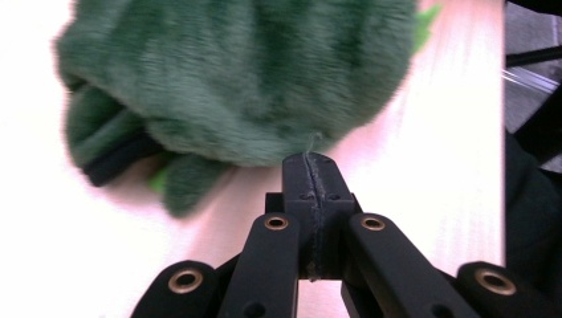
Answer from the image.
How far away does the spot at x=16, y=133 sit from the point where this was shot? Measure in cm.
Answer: 13.8 cm
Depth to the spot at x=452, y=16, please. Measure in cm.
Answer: 23.0 cm
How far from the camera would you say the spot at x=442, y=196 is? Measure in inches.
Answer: 6.3 in
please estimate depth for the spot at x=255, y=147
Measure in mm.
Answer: 123 mm
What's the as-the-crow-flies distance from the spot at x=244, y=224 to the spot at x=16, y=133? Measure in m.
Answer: 0.119 m
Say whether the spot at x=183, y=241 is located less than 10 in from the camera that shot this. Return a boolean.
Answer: true
